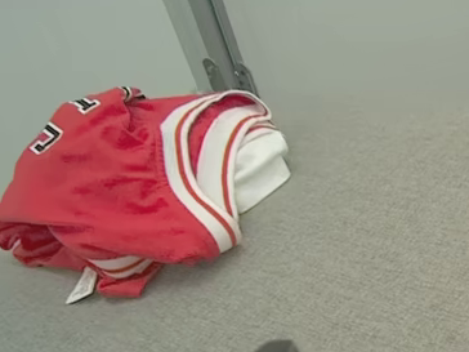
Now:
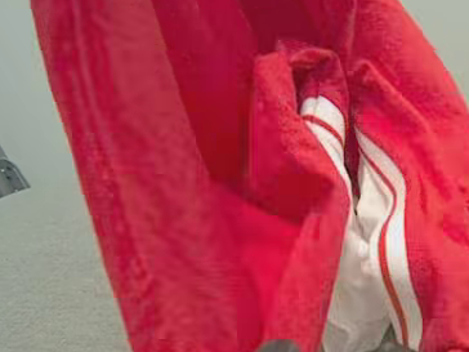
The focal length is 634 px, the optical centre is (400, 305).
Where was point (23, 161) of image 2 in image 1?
[254, 66]
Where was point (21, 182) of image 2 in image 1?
[250, 88]
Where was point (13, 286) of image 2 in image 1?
[263, 203]
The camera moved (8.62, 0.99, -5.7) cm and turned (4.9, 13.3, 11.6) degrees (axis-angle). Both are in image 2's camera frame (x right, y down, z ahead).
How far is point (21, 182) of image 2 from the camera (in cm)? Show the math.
Same point in image 1: (250, 88)
Lens distortion: too large to triangulate
Estimated depth ≈ 113.3 cm
